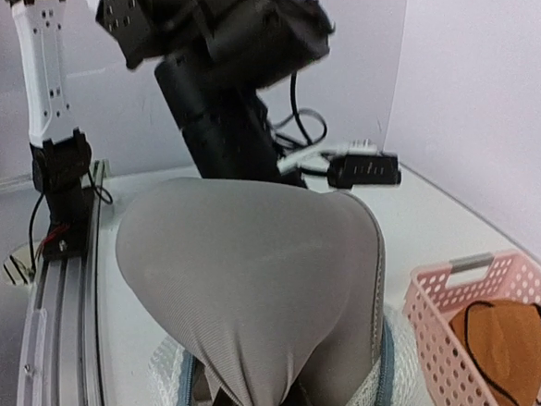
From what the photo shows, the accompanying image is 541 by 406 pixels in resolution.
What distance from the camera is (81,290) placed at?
0.34 m

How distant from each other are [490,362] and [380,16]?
0.80m

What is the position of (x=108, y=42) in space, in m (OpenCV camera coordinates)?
(-0.309, -0.312, 0.504)

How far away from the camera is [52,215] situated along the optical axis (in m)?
0.41

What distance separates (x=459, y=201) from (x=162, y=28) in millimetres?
743

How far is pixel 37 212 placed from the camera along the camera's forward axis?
45.9cm

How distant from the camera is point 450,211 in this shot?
0.59 m

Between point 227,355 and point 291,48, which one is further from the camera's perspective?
point 291,48

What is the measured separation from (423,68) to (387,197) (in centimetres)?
39.1

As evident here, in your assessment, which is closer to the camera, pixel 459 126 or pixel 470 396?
pixel 470 396

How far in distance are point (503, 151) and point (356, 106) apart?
40.5cm

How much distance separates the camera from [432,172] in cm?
75.6

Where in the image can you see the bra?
(248, 264)

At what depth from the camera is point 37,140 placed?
33.8 cm

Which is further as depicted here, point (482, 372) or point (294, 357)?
point (482, 372)

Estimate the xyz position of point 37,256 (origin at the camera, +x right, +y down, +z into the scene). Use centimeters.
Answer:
(-33.6, 7.6, 36.9)

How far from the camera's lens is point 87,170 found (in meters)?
0.41

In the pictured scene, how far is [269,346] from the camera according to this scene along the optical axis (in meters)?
0.08
